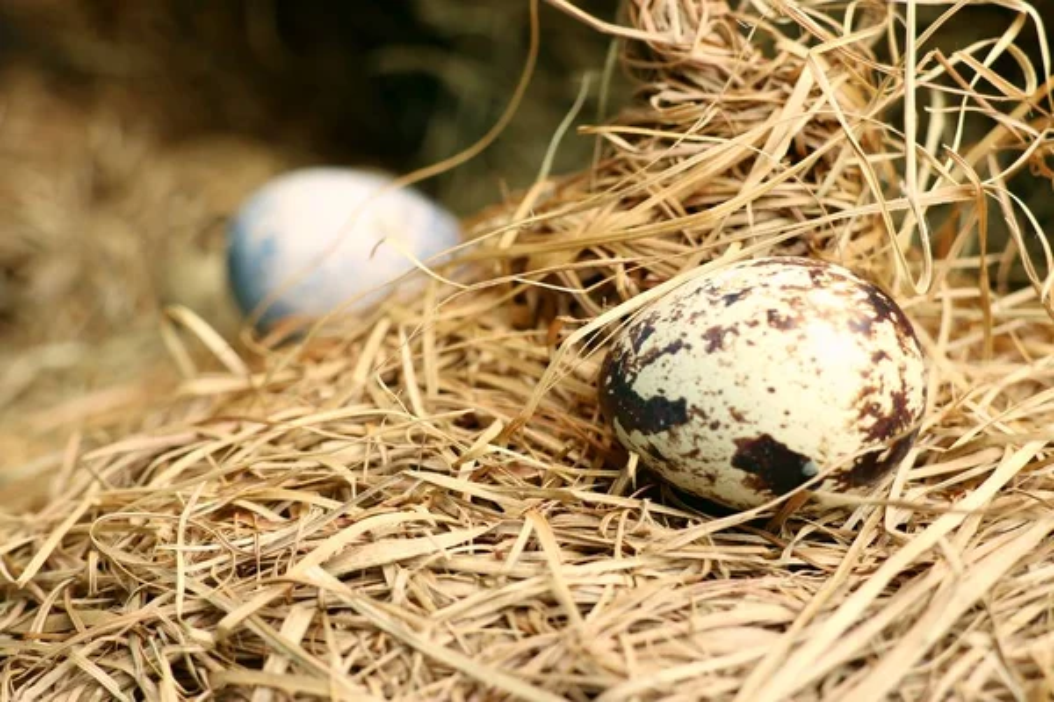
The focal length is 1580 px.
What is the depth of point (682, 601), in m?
0.140
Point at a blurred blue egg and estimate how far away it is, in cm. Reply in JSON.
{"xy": [331, 243], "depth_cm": 21.0}
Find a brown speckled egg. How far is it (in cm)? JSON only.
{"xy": [768, 383], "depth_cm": 14.4}
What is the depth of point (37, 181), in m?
0.279
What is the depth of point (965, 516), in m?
0.147
